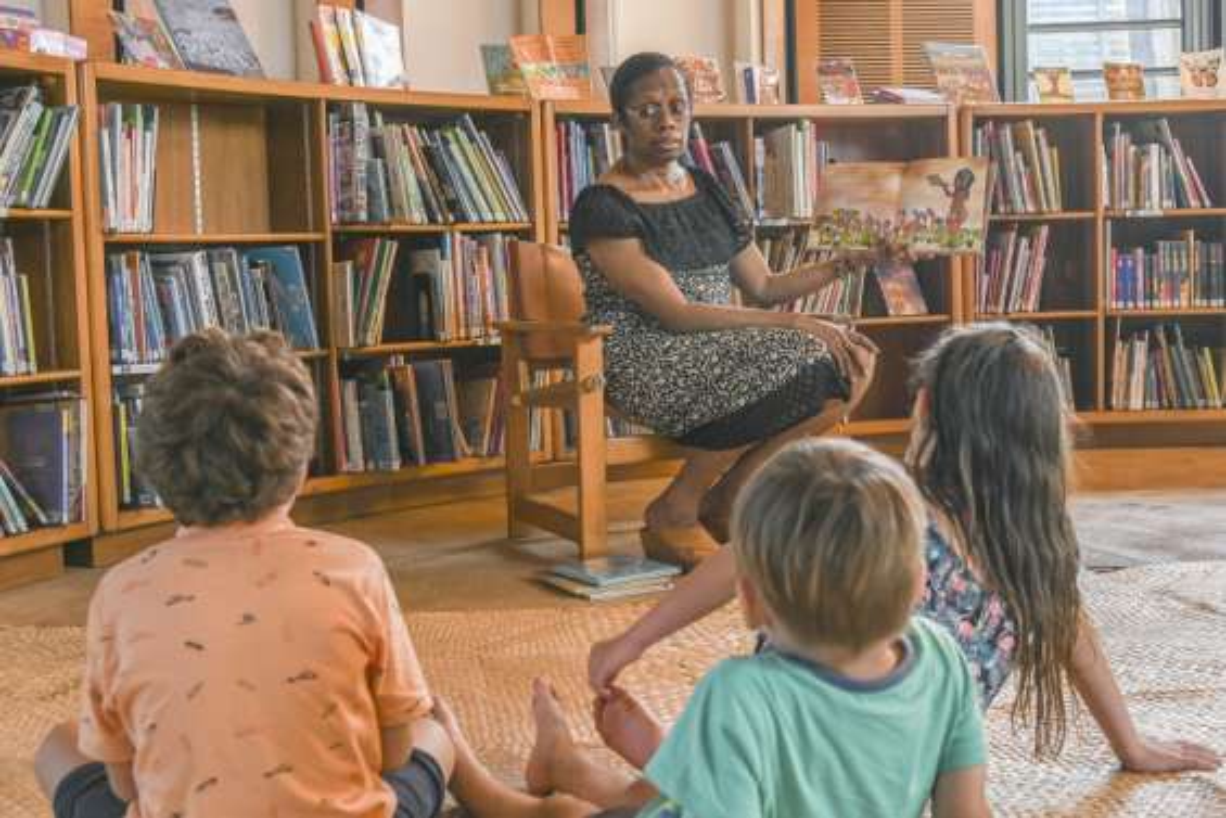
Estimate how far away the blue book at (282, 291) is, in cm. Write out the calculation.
Opposite edges: (267, 245), (318, 349)
True size ≈ 30.6 cm
Size in the image = sqrt((318 - 267)^2 + (349 - 245)^2) = 116 px
Focal length ≈ 1650 px
Depth = focal length * true size / size in the image = 1650 * 30.6 / 116 = 435.3 cm
